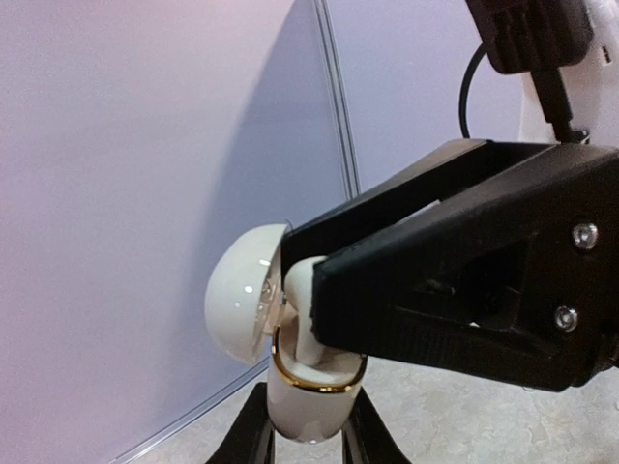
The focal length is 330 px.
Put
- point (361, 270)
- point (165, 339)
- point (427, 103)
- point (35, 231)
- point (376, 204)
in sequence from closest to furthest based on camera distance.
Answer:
point (361, 270) → point (376, 204) → point (35, 231) → point (165, 339) → point (427, 103)

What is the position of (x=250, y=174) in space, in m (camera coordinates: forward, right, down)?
(0.640, -0.111, -0.105)

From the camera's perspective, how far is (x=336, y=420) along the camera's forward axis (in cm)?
6.8

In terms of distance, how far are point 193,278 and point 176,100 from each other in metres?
0.312

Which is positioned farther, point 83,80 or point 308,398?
point 83,80

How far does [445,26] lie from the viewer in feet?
1.963

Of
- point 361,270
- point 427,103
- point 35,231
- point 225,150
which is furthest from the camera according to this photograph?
point 427,103

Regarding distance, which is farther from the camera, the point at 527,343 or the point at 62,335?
the point at 62,335

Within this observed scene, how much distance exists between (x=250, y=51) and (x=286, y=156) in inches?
9.59

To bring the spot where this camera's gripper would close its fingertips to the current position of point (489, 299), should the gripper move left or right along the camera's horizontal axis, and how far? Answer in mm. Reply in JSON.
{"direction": "right", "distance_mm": 47}

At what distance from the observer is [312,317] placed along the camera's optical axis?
5.9 centimetres

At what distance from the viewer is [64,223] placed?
381 millimetres

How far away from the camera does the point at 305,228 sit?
8.2 centimetres

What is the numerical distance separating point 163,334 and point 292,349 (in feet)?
1.701

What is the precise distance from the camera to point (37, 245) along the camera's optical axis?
0.351 meters

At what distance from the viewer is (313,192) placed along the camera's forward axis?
2.576 feet

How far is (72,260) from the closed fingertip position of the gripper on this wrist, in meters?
0.452

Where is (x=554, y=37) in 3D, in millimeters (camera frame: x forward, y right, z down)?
(65, 72, -55)

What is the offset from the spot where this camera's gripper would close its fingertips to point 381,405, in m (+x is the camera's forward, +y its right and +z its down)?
(0.386, 0.122, 0.240)

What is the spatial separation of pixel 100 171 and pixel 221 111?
10.07 inches

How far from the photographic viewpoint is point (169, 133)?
50.3cm

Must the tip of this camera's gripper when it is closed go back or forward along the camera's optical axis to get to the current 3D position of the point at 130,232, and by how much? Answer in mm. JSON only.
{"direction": "forward", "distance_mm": 368}

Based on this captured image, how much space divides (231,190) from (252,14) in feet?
1.307

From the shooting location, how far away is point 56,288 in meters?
0.372

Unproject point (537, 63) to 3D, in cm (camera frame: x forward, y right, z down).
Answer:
(7.4, 6.9, -4.9)

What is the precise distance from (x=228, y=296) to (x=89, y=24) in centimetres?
54.9

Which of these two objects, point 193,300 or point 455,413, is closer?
point 455,413
